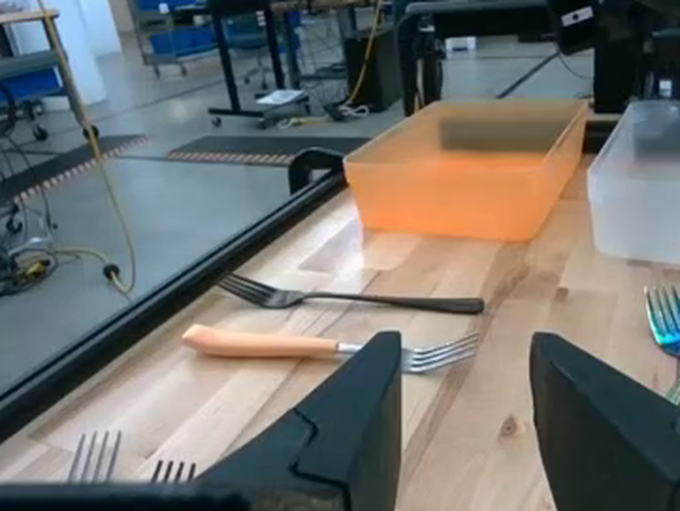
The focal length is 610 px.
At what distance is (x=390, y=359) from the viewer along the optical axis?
0.09m

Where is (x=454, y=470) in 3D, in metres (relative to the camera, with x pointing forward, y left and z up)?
(0.297, -0.057, -0.106)

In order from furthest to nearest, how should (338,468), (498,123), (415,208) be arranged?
(498,123) > (415,208) > (338,468)

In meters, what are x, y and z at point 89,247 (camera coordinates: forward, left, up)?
(3.081, 1.186, 0.036)

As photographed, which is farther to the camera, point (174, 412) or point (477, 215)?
point (477, 215)

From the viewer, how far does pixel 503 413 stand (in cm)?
32.6

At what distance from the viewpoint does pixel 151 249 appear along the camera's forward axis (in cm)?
294.4

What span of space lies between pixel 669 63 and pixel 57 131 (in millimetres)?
5203

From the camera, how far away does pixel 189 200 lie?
3490mm

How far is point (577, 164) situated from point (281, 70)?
4.76 metres

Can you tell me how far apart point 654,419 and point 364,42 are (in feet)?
15.68

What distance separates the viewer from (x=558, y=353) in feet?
0.30

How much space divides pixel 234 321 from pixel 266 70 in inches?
214.74

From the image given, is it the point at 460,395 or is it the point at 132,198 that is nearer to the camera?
the point at 460,395

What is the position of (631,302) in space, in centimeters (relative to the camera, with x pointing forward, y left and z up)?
(40.0, -20.1, -3.3)

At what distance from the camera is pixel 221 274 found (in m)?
0.53

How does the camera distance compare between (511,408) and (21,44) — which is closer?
(511,408)

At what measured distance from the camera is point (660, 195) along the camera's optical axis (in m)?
0.41

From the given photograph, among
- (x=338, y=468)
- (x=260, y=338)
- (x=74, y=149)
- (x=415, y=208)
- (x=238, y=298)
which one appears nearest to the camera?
(x=338, y=468)

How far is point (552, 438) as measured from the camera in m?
0.09

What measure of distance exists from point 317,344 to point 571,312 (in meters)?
0.17

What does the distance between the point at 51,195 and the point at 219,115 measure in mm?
1706

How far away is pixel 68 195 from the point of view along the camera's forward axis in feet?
12.71
